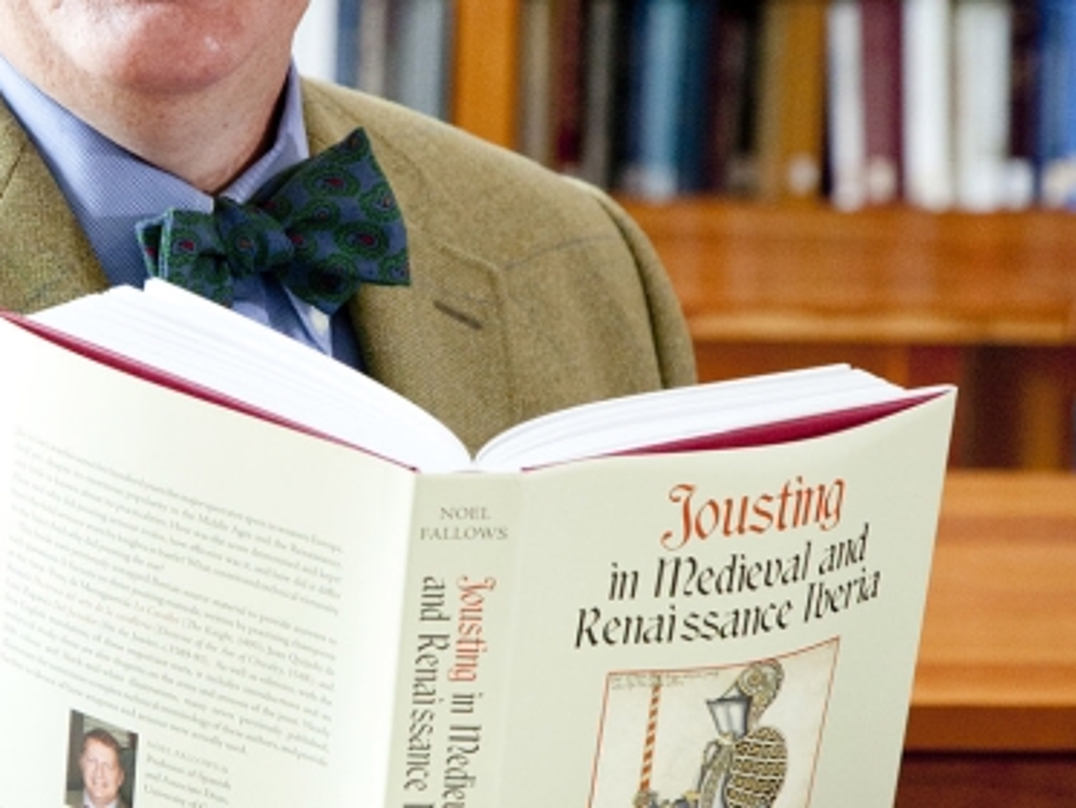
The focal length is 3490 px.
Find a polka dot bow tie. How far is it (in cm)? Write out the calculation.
Location: (289, 232)
Opposite edges: (145, 258), (399, 214)
Span in pixels = sqrt((399 - 145)^2 + (258 - 214)^2) = 258 px
Actual span ≈ 11.0 cm
Depth = focal length * actual span / span in pixels = 3490 * 11.0 / 258 = 148.8 cm
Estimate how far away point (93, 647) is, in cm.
124.4
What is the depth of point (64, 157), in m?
1.465
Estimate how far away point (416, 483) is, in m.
1.192
